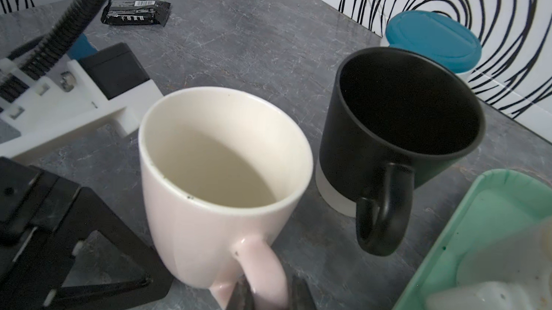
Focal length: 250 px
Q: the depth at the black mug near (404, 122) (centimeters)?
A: roughly 18.8 centimeters
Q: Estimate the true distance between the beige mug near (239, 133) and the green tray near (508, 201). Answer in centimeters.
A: roughly 26.3 centimeters
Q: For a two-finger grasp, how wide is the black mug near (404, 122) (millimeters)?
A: roughly 69 millimeters
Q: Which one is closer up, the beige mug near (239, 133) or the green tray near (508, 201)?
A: the beige mug
